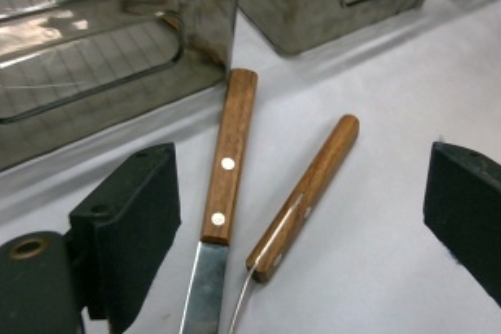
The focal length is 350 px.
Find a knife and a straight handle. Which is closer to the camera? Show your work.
Knife: at (264, 259), depth ≈ 14.6 cm
Straight handle: at (233, 137), depth ≈ 17.8 cm
Depths: 14.6 < 17.8
Closer: knife
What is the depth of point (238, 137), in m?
0.178
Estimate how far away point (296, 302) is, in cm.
15.0
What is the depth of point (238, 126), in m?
0.182
